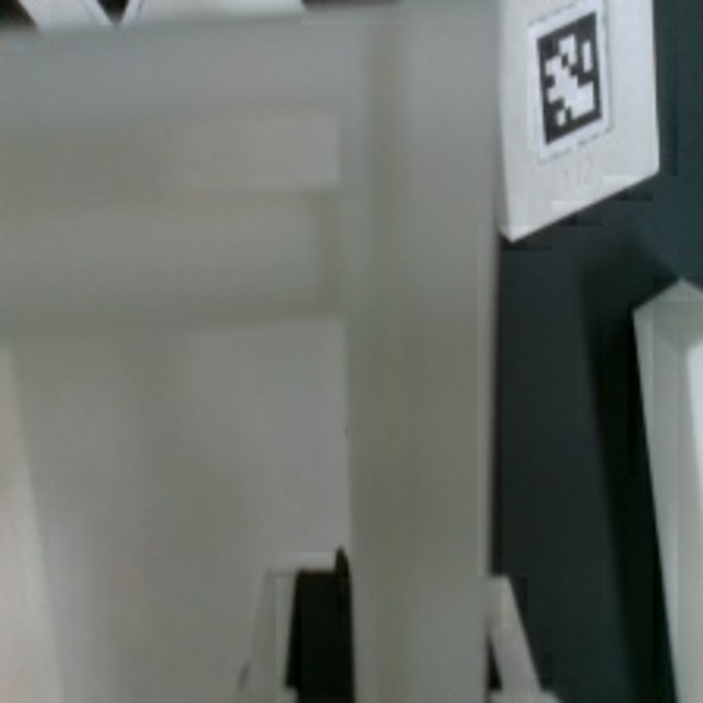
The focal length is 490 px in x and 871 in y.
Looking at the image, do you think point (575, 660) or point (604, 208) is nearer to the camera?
point (604, 208)

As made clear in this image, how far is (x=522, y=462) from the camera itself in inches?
7.91

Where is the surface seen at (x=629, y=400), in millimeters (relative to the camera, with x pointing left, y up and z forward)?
(-110, -12, 200)

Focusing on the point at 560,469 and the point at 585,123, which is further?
the point at 560,469

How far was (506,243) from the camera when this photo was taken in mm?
184

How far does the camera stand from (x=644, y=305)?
192mm

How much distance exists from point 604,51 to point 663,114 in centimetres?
3.5

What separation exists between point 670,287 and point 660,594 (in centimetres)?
7.9

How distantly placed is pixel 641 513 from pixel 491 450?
6.9 cm

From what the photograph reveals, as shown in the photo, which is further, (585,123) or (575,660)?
(575,660)

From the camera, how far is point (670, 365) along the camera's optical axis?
0.177 meters

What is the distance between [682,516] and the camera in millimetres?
190

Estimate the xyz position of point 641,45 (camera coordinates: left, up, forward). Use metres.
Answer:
(-0.095, 0.056, 0.165)

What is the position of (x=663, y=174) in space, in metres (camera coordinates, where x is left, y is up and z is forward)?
(-0.115, 0.036, 0.185)

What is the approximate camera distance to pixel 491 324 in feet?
0.624

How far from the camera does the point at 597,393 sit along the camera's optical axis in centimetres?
19.9

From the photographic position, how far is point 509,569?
20.8 centimetres

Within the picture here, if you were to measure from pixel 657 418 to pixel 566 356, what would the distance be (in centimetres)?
3.7

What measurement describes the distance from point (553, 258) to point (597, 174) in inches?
0.92

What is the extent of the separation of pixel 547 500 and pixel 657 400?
4.6 centimetres

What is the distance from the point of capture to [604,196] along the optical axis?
0.174m
